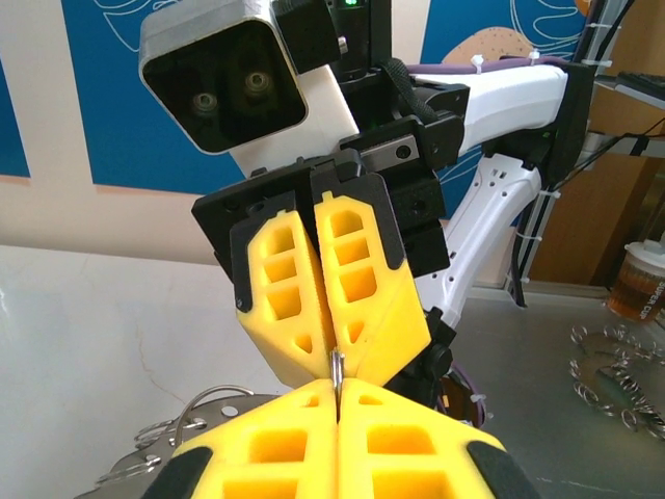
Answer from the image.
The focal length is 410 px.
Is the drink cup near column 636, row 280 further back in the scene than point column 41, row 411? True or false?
true
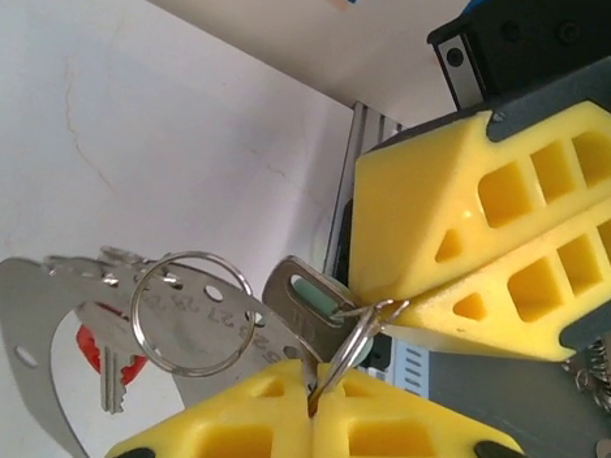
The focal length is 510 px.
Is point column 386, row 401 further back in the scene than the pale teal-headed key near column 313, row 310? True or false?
false
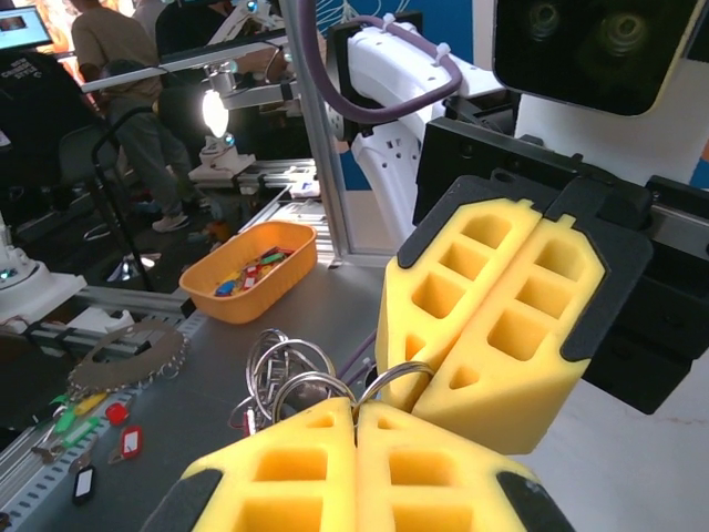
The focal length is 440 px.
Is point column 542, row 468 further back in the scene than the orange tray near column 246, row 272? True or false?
false
